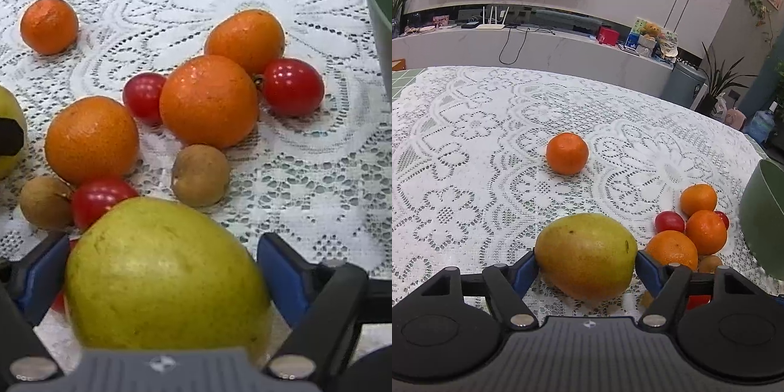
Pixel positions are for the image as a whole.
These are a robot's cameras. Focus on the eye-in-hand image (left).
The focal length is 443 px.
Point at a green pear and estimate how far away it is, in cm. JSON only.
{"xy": [168, 276], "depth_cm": 10.6}
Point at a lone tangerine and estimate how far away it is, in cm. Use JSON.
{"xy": [49, 25], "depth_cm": 30.4}
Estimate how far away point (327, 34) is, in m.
0.26
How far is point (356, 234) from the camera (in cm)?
16.8
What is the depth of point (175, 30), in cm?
30.2
